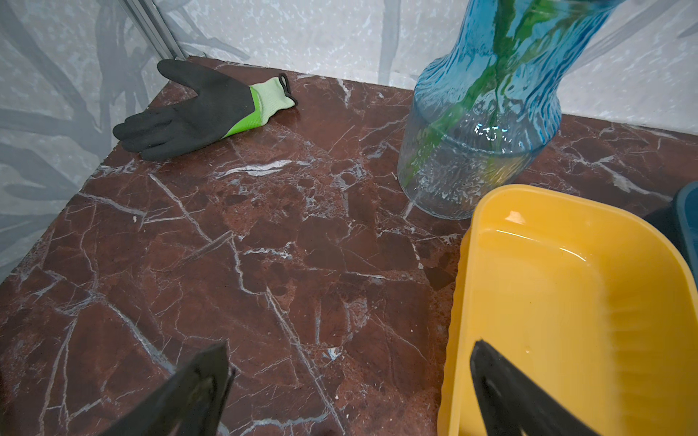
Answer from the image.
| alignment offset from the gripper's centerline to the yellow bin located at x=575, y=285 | 23.3 centimeters right, then 8.3 centimeters down. |
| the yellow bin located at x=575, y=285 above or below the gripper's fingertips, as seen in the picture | Above. |
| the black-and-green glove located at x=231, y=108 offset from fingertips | 17.0 centimeters left, then 6.0 centimeters up, then 32.4 centimeters forward. |
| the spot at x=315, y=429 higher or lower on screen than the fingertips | Lower. |
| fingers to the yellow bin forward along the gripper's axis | 13.1 centimeters. |
